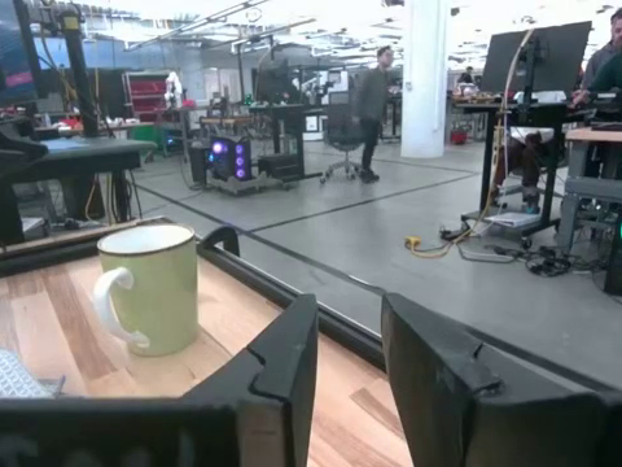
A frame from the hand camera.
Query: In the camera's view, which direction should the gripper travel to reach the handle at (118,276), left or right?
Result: left
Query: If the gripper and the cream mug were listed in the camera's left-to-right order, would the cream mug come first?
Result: yes
